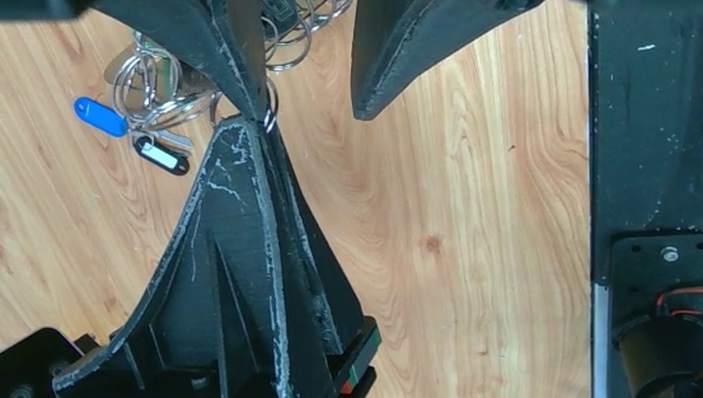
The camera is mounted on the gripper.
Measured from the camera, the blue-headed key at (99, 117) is 42.5cm away.
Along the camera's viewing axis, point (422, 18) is 8.1cm out.
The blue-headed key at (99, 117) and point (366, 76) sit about 37.5cm from each other.
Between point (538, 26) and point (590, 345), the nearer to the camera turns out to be point (538, 26).
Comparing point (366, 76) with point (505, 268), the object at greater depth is point (505, 268).
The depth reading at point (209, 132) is 42.3cm.
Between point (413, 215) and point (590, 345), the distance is 19.9cm.
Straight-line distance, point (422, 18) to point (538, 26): 29.1cm.
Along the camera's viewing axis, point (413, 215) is 43.7cm out.
